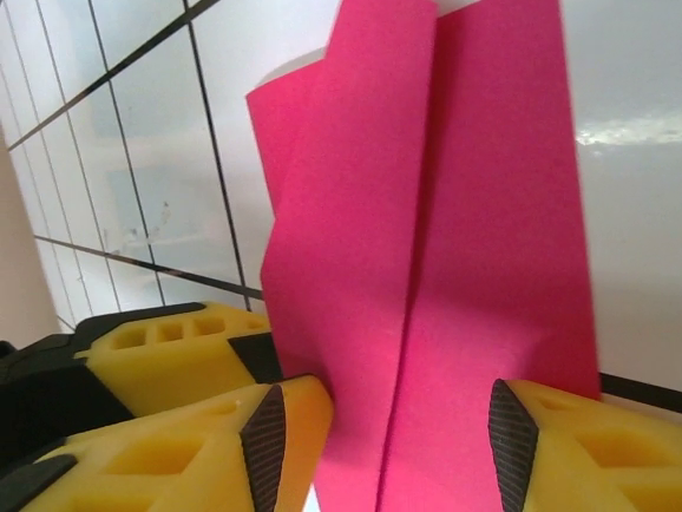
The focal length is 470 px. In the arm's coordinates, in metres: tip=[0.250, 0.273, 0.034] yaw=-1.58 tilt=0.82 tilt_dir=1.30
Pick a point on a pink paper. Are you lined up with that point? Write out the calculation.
Pink paper: pixel (342, 241)
Going straight down, the gripper lands at: (456, 362)
Gap right in the image ≈ -0.027 m
Gap up in the image ≈ 0.026 m
Image right, in the arm's axes = (cos(yaw), sin(yaw)) = (cos(-1.58), sin(-1.58)) = (-0.009, -1.000)
Image up, in the arm's axes = (-sin(yaw), cos(yaw)) = (1.000, -0.009)
Move = gap right × image right + gap up × image up = -0.027 × (-0.009, -1.000) + 0.026 × (1.000, -0.009) = (0.026, 0.027) m
Target = tip + move = (0.250, 0.273) + (0.026, 0.027) = (0.276, 0.300) m
Distance to move = √(0.026² + 0.027²) = 0.037 m
Lined up (within 0.02 m)? 0.037 ≥ 0.02, so no
